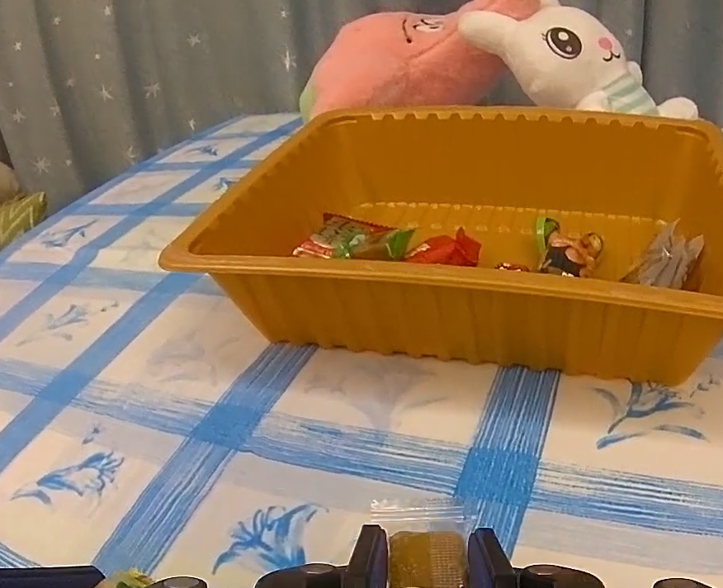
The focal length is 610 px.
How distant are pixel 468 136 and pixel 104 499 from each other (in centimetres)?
30.1

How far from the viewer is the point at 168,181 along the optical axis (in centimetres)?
58.5

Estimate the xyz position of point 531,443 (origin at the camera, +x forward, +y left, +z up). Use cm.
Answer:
(22.8, -6.6, -5.7)

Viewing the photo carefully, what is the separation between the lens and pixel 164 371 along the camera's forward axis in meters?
0.306

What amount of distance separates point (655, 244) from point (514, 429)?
4.93 inches

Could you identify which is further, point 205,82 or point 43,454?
point 205,82

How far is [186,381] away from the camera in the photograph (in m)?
0.296

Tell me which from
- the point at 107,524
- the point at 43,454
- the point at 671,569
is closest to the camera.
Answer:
the point at 671,569

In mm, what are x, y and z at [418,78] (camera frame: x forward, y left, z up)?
(494, -43, 182)

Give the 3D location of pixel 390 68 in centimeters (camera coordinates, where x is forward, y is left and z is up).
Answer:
(48.3, -2.0, 18.5)

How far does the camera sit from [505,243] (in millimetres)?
362

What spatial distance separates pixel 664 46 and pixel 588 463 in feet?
1.899

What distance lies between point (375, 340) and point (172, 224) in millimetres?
260

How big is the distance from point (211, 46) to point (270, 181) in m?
0.587

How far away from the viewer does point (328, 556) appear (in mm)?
195

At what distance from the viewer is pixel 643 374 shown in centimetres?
24.4

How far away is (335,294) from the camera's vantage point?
26.3cm

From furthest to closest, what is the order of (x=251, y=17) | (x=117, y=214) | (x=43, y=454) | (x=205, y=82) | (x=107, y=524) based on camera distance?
(x=205, y=82) > (x=251, y=17) > (x=117, y=214) > (x=43, y=454) > (x=107, y=524)

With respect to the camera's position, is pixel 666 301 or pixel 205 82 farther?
pixel 205 82

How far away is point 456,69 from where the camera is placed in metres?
0.489

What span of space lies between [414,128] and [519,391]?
0.701 feet

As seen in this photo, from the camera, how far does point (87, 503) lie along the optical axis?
23.2cm

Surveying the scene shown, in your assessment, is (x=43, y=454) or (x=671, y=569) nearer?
(x=671, y=569)
